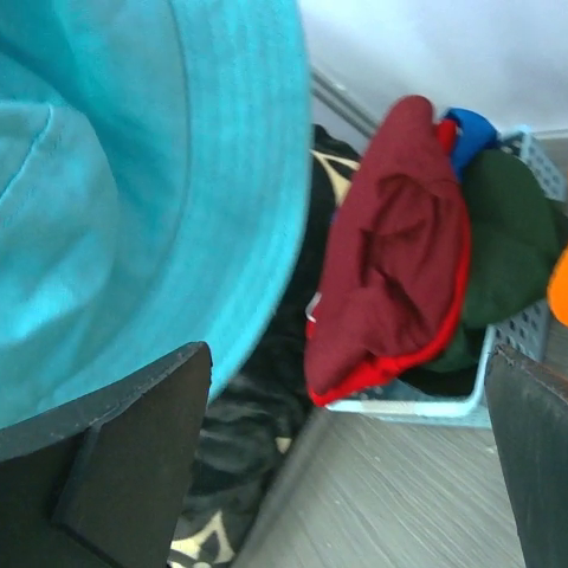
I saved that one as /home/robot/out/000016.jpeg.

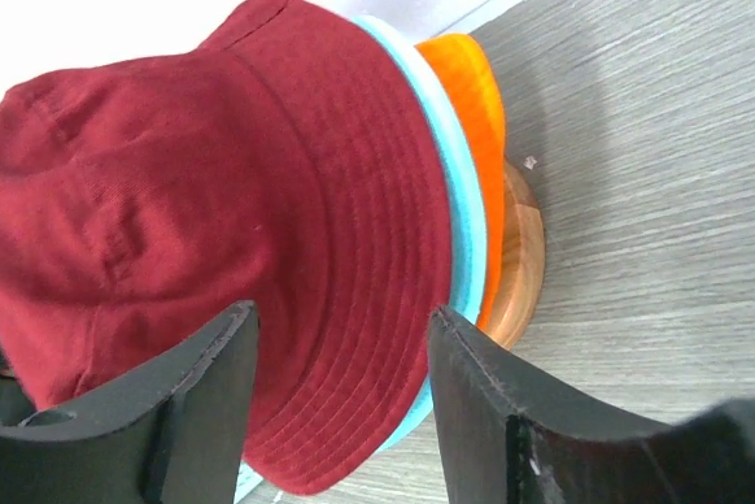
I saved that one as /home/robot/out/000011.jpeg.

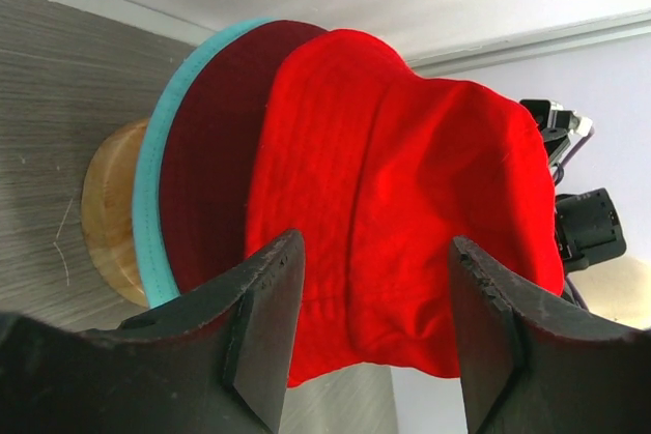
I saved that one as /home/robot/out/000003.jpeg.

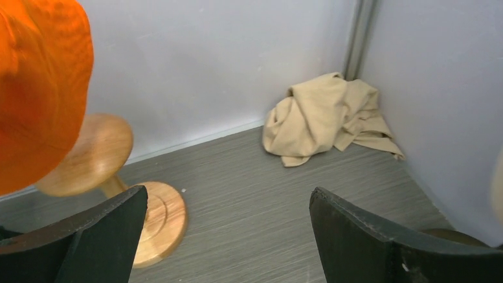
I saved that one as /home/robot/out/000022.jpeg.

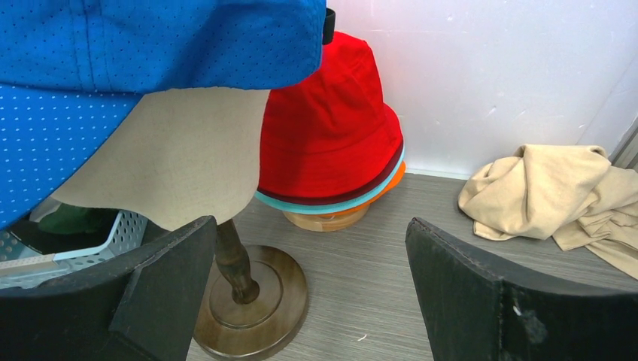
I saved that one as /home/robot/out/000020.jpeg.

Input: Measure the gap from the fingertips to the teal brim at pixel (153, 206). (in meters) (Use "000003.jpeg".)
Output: 0.137 metres
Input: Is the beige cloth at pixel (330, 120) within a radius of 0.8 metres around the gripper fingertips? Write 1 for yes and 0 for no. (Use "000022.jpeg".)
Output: 1
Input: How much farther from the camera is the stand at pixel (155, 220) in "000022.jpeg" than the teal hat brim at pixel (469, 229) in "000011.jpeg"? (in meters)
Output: 0.237 metres
